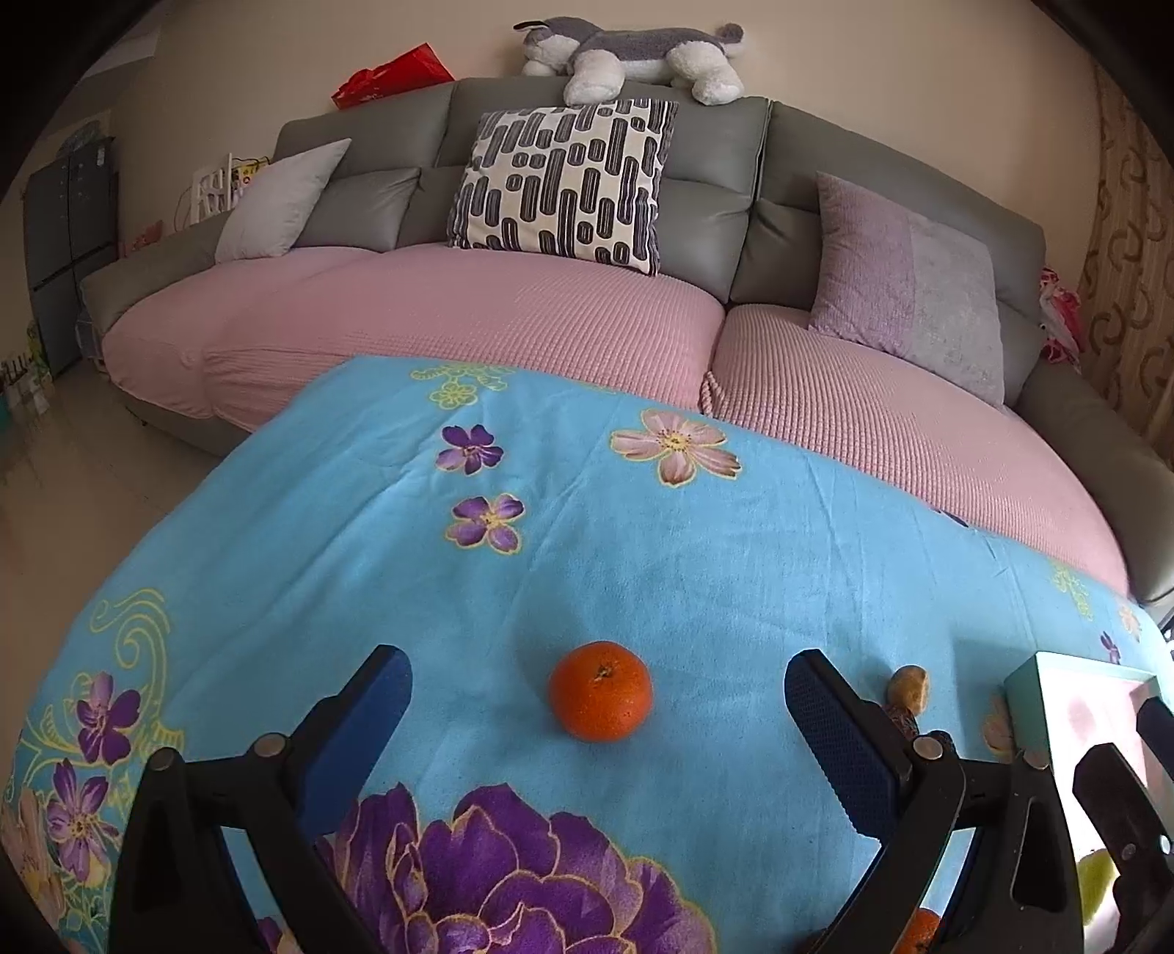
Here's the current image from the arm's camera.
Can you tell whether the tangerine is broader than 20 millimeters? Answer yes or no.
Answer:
yes
